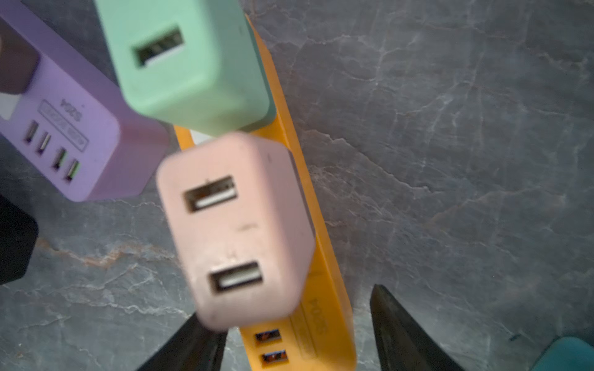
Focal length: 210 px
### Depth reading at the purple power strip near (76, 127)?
10.5 cm

